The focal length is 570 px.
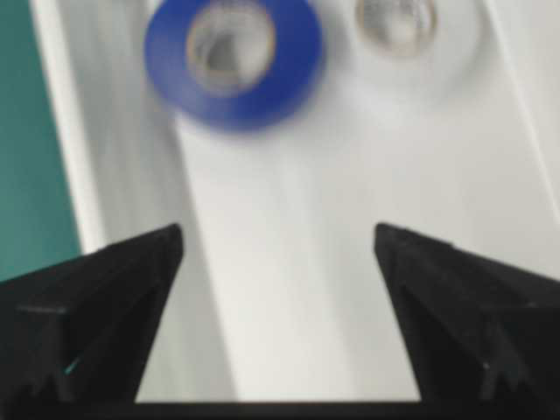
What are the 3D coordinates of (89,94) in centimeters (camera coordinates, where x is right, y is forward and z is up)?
(-7.4, 22.4, 4.9)

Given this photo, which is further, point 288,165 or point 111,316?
point 288,165

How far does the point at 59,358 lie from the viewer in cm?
8.6

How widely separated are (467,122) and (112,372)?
0.201m

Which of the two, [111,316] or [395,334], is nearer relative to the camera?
[111,316]

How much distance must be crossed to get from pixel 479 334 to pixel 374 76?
172 mm

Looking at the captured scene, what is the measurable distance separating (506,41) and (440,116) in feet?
0.163

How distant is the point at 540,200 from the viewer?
257 mm

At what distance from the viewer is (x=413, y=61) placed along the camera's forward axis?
0.245 m

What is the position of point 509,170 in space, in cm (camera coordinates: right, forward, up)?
(10.6, 25.8, 2.2)

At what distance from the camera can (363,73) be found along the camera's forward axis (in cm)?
24.3

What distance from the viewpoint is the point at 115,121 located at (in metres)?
0.241

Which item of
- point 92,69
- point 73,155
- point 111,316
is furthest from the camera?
point 92,69

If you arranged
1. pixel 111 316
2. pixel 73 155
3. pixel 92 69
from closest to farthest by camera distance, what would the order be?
pixel 111 316 < pixel 73 155 < pixel 92 69

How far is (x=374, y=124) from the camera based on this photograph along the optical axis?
0.257m

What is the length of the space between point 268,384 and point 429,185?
112 mm

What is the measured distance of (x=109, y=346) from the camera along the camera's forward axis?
0.124m

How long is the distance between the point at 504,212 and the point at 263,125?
11.6 centimetres

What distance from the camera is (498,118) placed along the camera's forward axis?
261 mm

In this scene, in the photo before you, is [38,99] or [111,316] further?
[38,99]

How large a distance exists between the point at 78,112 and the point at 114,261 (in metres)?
0.113

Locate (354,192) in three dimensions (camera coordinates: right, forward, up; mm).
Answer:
(35, 252, 12)

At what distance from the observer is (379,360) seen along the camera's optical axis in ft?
0.796
